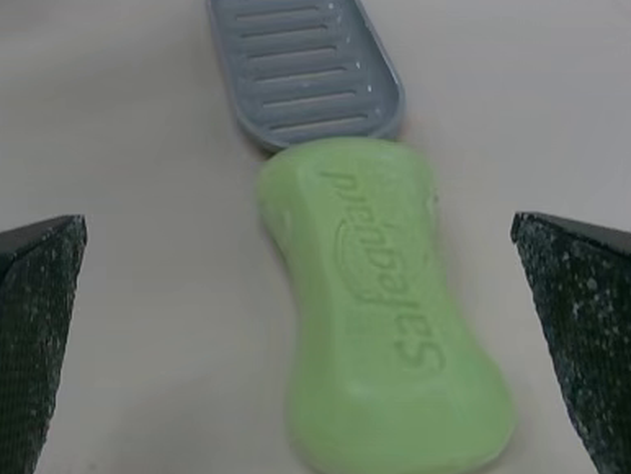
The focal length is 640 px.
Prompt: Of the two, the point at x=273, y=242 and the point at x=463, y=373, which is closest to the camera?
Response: The point at x=463, y=373.

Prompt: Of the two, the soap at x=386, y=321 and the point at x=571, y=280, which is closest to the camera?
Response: The point at x=571, y=280.

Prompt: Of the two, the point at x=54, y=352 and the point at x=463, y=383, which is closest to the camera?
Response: The point at x=54, y=352.

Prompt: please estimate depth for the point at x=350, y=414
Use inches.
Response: 5.4 inches.

